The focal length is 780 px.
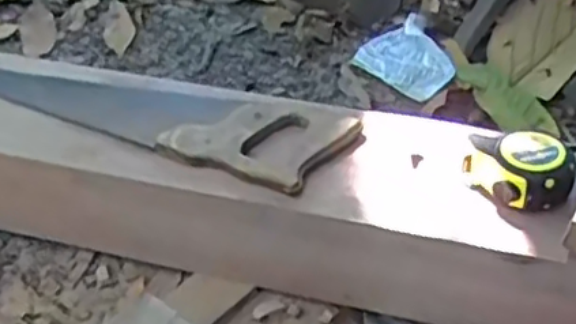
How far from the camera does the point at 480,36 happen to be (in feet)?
4.11

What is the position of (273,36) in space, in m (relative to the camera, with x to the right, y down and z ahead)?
(-0.024, -0.206, 1.289)

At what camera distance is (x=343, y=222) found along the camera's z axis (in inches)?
29.53

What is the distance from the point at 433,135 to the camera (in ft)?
2.67

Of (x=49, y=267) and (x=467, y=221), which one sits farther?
(x=49, y=267)

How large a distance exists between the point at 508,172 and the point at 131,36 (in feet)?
2.56

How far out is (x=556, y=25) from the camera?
44.18 inches

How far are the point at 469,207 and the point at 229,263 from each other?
0.27 metres

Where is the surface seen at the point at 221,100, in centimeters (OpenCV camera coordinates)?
(-7.5, -7.0, 88.6)

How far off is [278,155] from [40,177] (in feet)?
0.88

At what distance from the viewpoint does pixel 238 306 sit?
87.2 cm

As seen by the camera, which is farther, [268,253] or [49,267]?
[49,267]

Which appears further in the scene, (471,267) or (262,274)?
(262,274)

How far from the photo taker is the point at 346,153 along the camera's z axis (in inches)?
32.44

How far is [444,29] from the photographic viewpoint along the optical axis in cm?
124.3

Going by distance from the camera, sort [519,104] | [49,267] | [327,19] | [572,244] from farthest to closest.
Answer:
[327,19] → [519,104] → [49,267] → [572,244]

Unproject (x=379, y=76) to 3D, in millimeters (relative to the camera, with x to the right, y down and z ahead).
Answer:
(137, -127, 1168)

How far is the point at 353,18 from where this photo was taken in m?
1.29

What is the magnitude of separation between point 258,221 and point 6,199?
0.32 metres

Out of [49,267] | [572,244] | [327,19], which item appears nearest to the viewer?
[572,244]

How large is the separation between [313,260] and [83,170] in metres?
0.26

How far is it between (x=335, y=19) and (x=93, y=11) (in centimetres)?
42.0

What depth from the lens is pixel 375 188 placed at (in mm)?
772
